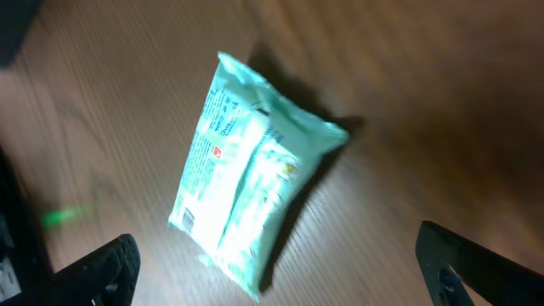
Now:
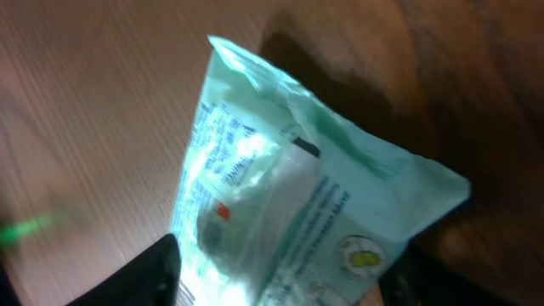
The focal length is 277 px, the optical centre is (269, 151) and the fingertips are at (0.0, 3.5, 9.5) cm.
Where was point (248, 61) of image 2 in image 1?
[238, 68]
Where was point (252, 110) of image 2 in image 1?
[237, 93]
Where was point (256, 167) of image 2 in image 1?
[237, 124]
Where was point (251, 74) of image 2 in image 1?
[239, 75]
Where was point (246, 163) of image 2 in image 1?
[232, 123]
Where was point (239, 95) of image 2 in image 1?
[231, 86]
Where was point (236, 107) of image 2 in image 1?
[229, 91]
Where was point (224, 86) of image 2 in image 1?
[224, 80]
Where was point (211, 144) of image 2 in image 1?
[213, 113]
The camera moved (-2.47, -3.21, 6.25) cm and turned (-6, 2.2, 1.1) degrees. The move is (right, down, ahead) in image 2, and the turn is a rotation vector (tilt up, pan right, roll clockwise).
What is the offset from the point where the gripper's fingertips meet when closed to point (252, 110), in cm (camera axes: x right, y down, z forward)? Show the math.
Match in image 1: (237, 93)
Lens distortion: small
Without the rotation = (237, 93) rotated by (6, -2.2, -1.1) degrees = (224, 62)
Shift in y = 62 − 110 = -48 px
Pixels from centre = 62 − 151 = -89 px
Depth = (focal length × move down − pixels from centre × move ahead) ÷ shift = (277 × (-3.21) − (-89) × 6.25) ÷ (-48) = (-889.17 − (-556.25)) ÷ (-48) = -332.92 ÷ (-48) = 6.9 cm
Right of the camera = (x − centre x) × depth ÷ focal length = (252 − 269) × 6.9 ÷ 277 = -0.4 cm
Down from the camera = (y − centre y) × depth ÷ focal length = (110 − 151) × 6.9 ÷ 277 = -1.0 cm
Offset = (right, down, depth) − fingertips = (-0.4, -1.0, 6.9) − (0.0, 3.5, 9.5) = (-0.4, -4.5, -2.6) cm
Between the fingers? no
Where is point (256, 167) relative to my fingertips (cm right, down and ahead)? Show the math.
Match in image 1: (237, 124)
Lens distortion: small
Without the rotation = (237, 124) rotated by (6, -2.2, -1.1) degrees = (225, 95)
Shift in y = 95 − 167 = -72 px
Pixels from centre = 95 − 151 = -56 px
Depth = (focal length × move down − pixels from centre × move ahead) ÷ shift = (277 × (-3.21) − (-56) × 6.25) ÷ (-72) = (-889.17 − (-350)) ÷ (-72) = -539.17 ÷ (-72) = 7.5 cm
Right of the camera = (x − centre x) × depth ÷ focal length = (256 − 269) × 7.5 ÷ 277 = -0.4 cm
Down from the camera = (y − centre y) × depth ÷ focal length = (167 − 151) × 7.5 ÷ 277 = 0.4 cm
Offset = (right, down, depth) − fingertips = (-0.4, 0.4, 7.5) − (0.0, 3.5, 9.5) = (-0.4, -3.1, -2.0) cm
Between the fingers? no
